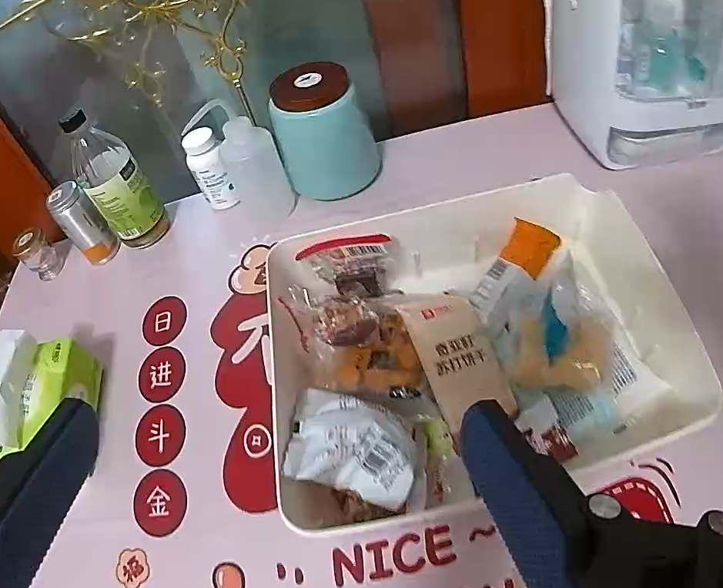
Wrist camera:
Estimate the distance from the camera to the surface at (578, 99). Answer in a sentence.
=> I'd say 19.1 inches.
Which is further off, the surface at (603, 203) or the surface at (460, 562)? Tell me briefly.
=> Farther: the surface at (603, 203)
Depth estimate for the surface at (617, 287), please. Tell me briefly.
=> 15.6 inches, roughly.
